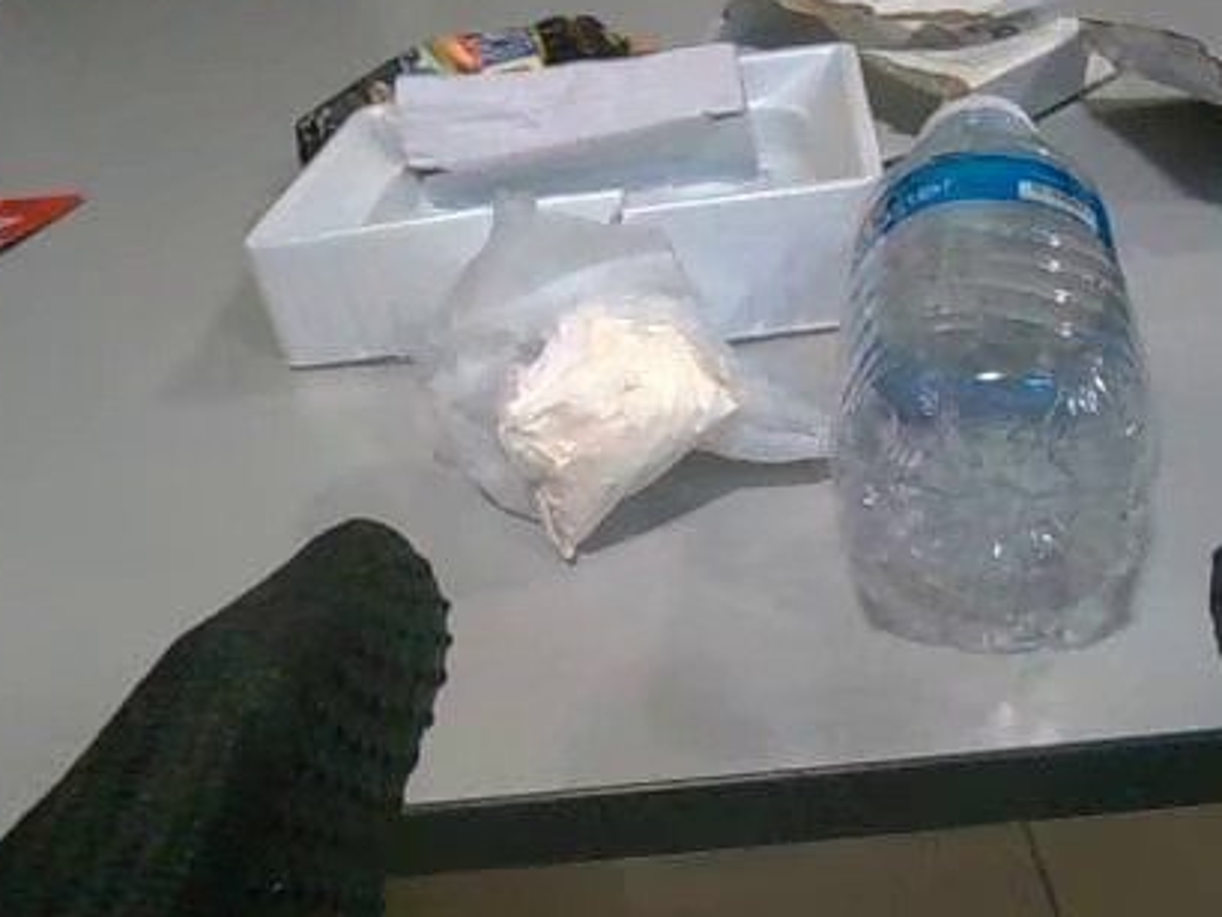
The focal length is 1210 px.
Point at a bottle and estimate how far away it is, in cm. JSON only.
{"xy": [996, 458], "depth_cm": 17.7}
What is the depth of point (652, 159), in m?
0.343
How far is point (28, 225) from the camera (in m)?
0.405
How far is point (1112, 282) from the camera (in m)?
0.206
